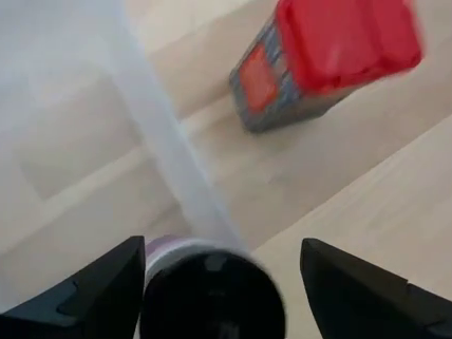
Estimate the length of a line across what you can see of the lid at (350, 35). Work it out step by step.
Actual size ≈ 6.1 cm
Opposite edges: (286, 50), (414, 22)
Size in pixels = √((414 − 286)² + (50 − 22)²) = 131 px
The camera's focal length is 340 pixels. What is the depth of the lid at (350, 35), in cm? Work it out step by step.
Distance = focal length × actual size / size in pixels = 340 × 6.1 / 131 = 15.8 cm
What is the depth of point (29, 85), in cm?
20.9
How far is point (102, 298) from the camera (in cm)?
6.9
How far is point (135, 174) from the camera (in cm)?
21.5
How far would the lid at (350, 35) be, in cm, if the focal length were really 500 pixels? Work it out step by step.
Distance = focal length × actual size / size in pixels = 500 × 6.1 / 131 = 23.3 cm
